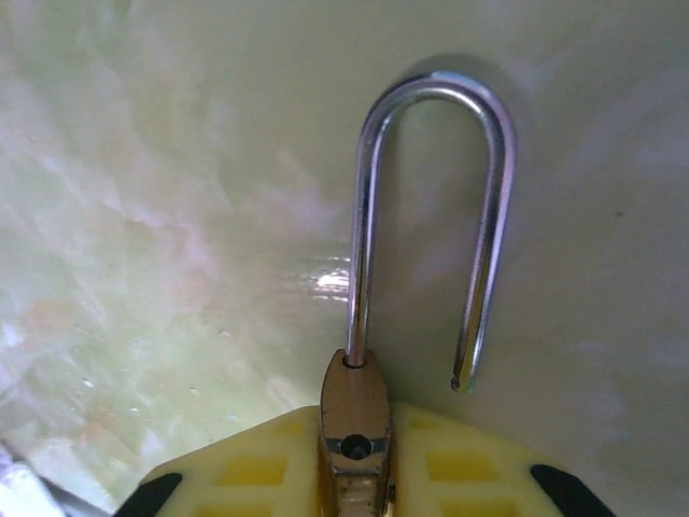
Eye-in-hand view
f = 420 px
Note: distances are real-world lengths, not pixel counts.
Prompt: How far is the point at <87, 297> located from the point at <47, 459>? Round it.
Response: 17 cm

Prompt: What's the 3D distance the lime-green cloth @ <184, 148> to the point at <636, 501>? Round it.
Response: lime-green cloth not visible

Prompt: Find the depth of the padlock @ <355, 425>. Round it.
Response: 7 cm

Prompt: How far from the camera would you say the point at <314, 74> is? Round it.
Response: 7 cm

